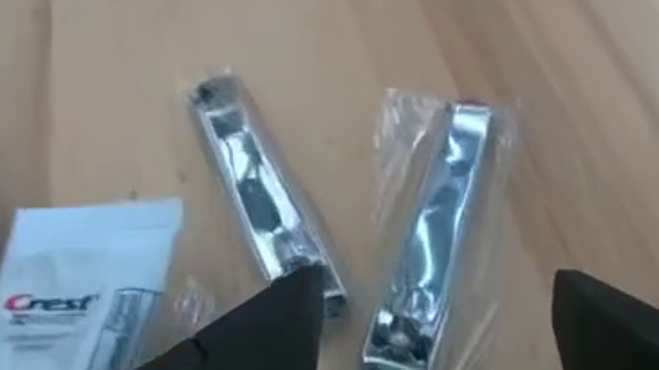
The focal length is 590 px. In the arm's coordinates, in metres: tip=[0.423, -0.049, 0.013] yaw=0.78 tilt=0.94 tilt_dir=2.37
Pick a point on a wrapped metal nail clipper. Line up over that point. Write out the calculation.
Wrapped metal nail clipper: pixel (423, 253)
Where the gripper would land: (448, 320)
Offset right in the image ≈ -0.005 m
Offset up in the image ≈ 0.015 m
Image right, in the arm's axes = (cos(yaw), sin(yaw)) = (cos(0.78), sin(0.78)) = (0.711, 0.703)
Image up, in the arm's axes = (-sin(yaw), cos(yaw)) = (-0.703, 0.711)
Move = offset right × image right + offset up × image up = -0.005 × (0.711, 0.703) + 0.015 × (-0.703, 0.711) = (-0.014, 0.007) m
Goal = tip + move = (0.423, -0.049) + (-0.014, 0.007) = (0.409, -0.042) m
Distance to move = √((-0.014)² + 0.007²) = 0.016 m
Already lined up (within 0.02 m)? 0.016 < 0.02, so yes
